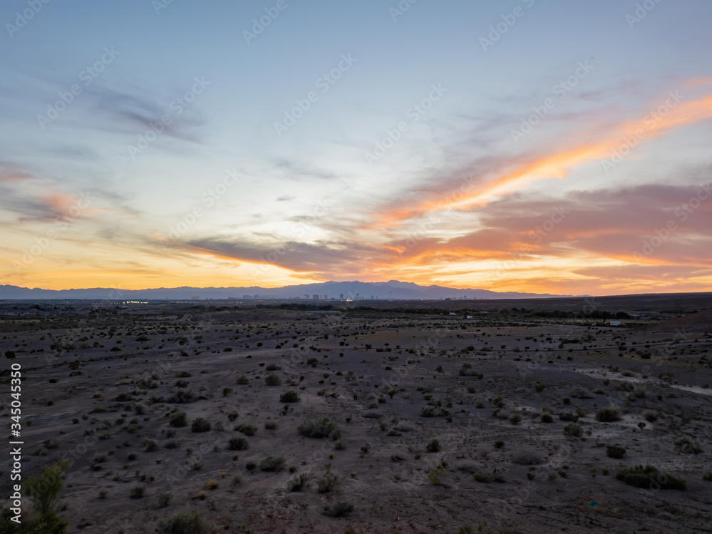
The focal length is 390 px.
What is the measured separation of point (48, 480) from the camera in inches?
370

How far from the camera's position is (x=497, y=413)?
61.4 feet

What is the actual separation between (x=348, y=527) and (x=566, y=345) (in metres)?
42.0

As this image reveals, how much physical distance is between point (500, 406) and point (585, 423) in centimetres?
403

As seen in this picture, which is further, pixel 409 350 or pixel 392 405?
pixel 409 350

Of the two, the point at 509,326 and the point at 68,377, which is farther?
the point at 509,326

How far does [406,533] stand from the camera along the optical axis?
9.05 metres

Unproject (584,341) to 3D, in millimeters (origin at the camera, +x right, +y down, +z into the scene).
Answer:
(27291, 9007, 46586)

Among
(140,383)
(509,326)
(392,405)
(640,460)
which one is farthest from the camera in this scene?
(509,326)

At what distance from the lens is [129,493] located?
10979 millimetres

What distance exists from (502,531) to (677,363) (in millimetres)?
30566

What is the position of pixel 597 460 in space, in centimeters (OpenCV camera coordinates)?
(798, 643, 1290)

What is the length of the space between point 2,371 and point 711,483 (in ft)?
134

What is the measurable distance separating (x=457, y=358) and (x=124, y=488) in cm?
2853

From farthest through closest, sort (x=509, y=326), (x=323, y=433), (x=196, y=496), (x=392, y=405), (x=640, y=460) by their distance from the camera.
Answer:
(x=509, y=326), (x=392, y=405), (x=323, y=433), (x=640, y=460), (x=196, y=496)

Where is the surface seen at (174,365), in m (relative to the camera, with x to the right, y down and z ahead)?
(-14.94, 8.14, 32.12)

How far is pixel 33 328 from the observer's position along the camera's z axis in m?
61.8

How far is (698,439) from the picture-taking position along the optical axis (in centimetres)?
1474

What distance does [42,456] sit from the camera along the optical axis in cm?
1344

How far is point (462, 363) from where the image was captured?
3238 centimetres

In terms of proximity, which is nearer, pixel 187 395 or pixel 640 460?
pixel 640 460

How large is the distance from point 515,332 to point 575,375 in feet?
101

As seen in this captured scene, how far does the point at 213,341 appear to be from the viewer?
5016 cm
